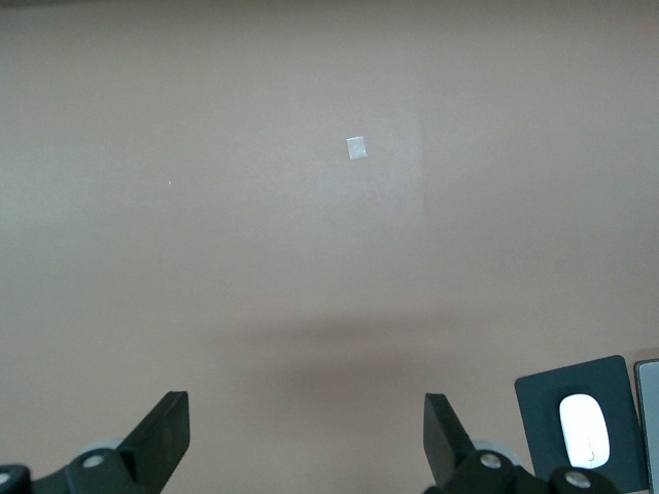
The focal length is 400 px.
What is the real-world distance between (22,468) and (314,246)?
485 mm

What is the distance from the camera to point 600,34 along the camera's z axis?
54.7cm

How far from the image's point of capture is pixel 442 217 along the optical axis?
0.572 metres

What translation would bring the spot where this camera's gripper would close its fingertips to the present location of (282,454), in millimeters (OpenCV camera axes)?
(-66, 245, 437)

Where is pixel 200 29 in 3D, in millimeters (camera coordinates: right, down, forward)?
(-191, -320, 570)

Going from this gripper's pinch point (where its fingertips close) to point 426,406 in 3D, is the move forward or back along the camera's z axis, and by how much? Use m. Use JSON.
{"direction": "back", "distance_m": 0.019}

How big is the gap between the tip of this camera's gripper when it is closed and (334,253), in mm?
421

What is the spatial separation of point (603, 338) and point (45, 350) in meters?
0.835

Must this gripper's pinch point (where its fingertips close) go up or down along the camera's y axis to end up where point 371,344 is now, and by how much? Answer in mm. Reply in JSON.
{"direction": "down", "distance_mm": 74}

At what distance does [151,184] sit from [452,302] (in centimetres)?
47.4

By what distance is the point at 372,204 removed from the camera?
57.5 centimetres

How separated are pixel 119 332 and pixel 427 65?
0.600 meters

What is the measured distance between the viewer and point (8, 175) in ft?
1.955

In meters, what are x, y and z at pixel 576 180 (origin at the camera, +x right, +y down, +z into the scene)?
(0.345, -0.100, 0.561)

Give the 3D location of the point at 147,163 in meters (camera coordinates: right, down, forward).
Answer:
(-0.273, -0.131, 0.586)

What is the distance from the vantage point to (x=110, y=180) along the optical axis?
1.935 feet

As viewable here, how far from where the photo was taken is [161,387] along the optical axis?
23.73 inches

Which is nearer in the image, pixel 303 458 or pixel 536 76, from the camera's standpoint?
pixel 536 76

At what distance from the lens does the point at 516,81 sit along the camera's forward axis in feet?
1.824

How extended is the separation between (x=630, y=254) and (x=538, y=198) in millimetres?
155

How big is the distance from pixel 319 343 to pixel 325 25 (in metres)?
0.457

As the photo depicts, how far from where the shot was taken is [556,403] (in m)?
0.580

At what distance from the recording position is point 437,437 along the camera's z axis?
12.9 centimetres
